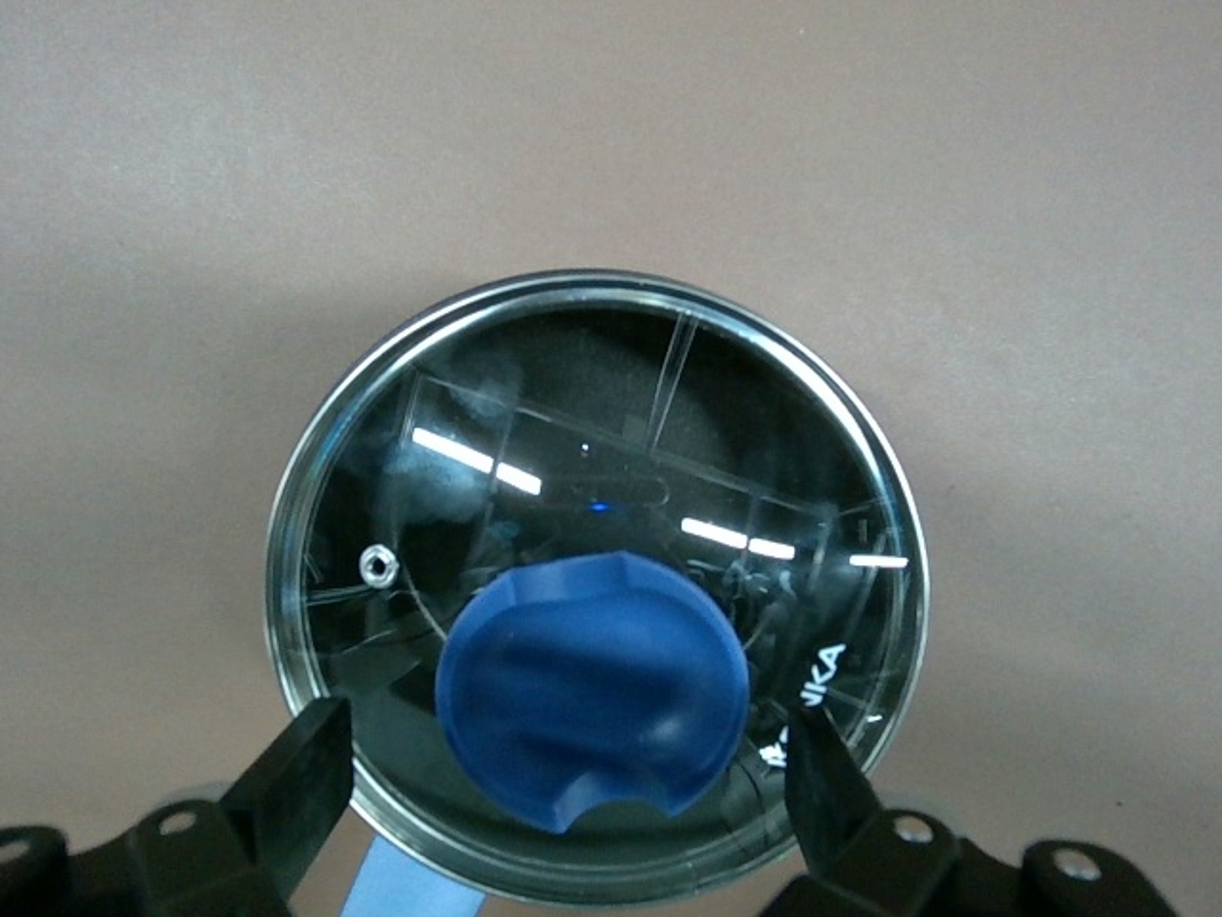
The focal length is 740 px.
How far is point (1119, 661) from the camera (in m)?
0.29
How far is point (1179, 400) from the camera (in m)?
0.27
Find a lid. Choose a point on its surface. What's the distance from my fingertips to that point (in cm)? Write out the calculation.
Where the fingertips would meet: at (570, 746), depth ≈ 16.4 cm
Lid: at (604, 444), depth ≈ 21.6 cm
Forward = object depth − fingertip depth = 21.6 − 16.4 = 5.2 cm
Right of the fingertips ≈ 0.7 cm
Down from the fingertips ≈ -6.9 cm
Straight-line distance = √(forward² + right² + down²) = √(5.2² + 0.7² + (-6.9)²) = 8.7 cm
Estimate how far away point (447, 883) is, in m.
0.21
